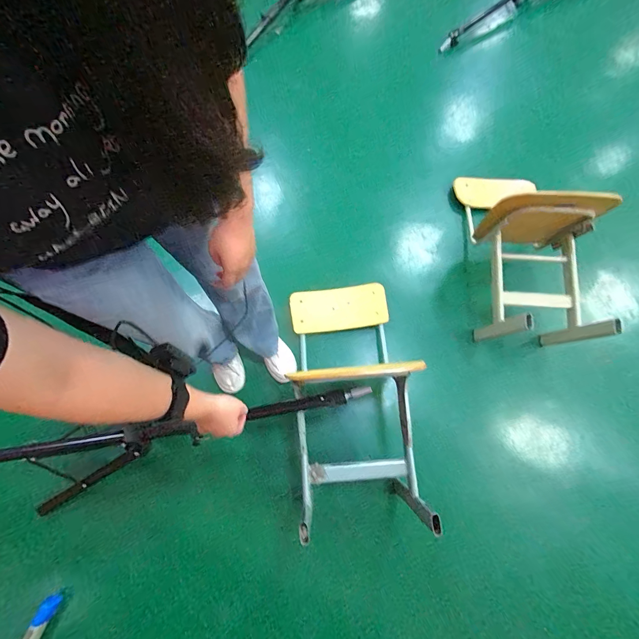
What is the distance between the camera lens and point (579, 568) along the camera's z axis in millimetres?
1003

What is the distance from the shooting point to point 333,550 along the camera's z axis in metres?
1.183

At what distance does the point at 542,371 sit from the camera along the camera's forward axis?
137.9 cm

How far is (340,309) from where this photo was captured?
4.228ft

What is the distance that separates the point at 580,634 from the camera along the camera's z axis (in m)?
0.943

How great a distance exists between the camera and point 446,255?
1469 millimetres

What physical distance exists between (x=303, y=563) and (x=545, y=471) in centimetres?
91.7

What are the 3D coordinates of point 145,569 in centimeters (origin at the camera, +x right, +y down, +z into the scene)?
(-59.7, 86.1, 109.9)

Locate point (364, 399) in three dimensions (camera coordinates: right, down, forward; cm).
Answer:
(17.8, 31.6, 125.9)

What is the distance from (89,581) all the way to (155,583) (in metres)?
0.216

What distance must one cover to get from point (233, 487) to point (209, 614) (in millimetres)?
374

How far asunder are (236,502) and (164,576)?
12.11 inches

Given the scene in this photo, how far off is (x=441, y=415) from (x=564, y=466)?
1.408 feet

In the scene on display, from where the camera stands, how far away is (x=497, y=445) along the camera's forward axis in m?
1.213

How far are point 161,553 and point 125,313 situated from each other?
104.8cm

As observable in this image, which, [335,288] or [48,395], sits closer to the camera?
[48,395]

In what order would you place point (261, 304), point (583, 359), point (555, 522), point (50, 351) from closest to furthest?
point (50, 351) → point (261, 304) → point (555, 522) → point (583, 359)

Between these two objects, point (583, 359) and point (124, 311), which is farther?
point (583, 359)

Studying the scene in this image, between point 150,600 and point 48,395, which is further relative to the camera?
point 150,600

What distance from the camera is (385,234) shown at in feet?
4.729

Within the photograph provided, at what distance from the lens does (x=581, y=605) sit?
96.3 cm

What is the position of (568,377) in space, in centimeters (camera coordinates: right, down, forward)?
(104.9, 24.4, 134.6)

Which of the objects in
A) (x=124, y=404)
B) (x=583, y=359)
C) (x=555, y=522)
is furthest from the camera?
(x=583, y=359)
